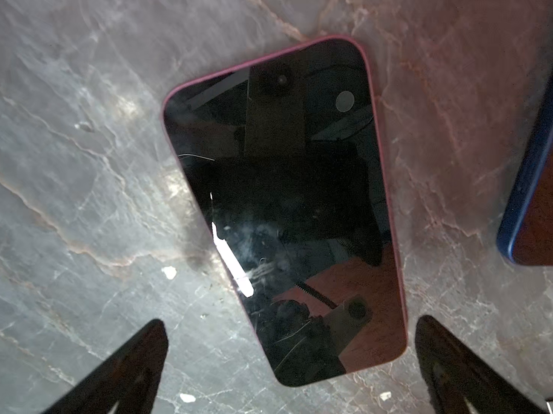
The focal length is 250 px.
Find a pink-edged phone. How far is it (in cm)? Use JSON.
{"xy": [272, 130], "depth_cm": 9.0}
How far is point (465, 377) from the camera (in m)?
0.069
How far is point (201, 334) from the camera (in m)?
0.128
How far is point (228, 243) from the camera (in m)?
0.104
